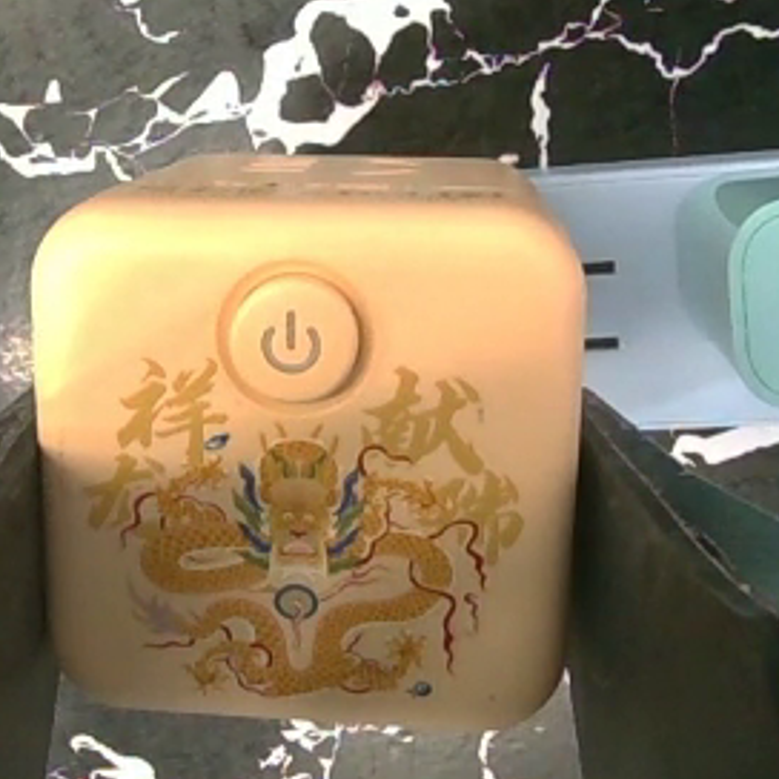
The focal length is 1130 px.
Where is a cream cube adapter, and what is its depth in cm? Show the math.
Location: (307, 365)
Opposite edges: (41, 437), (577, 446)
Size in the image = √((577 − 41)² + (446 − 437)²) = 536 px
Actual size ≈ 5.4 cm
Depth = focal length × actual size / size in the image = 1130 × 5.4 / 536 = 11.4 cm
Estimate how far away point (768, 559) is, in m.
0.086
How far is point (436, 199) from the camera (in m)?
0.113
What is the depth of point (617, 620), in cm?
10.8
